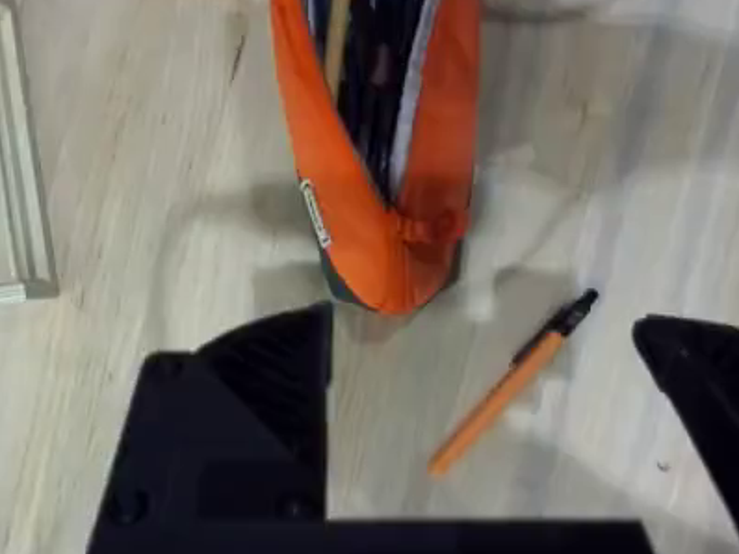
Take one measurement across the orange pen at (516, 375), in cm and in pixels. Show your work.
Real size ≈ 14.5 cm
Opposite edges: (430, 468), (594, 291)
Apparent size = √((594 - 430)² + (468 - 291)²) = 241 px
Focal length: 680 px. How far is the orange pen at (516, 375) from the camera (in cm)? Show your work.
Depth = focal length × real size / apparent size = 680 × 14.5 / 241 = 40.9 cm
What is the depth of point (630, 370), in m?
0.41
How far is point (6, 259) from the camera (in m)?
0.41
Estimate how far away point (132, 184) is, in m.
0.42
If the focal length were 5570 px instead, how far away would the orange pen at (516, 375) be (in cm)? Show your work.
Depth = focal length × real size / apparent size = 5570 × 14.5 / 241 = 335.1 cm
